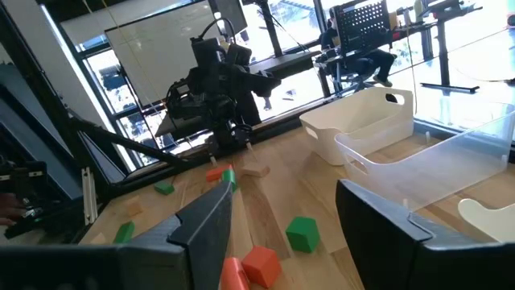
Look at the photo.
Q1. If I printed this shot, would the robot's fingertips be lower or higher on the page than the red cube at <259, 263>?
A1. In the shot, the robot's fingertips appear higher than the red cube at <259, 263>.

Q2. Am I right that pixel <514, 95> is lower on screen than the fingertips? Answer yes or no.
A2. No.

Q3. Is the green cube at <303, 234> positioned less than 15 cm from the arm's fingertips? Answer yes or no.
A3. no

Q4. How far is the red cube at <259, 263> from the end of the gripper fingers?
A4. My estimate: 21.9 cm.

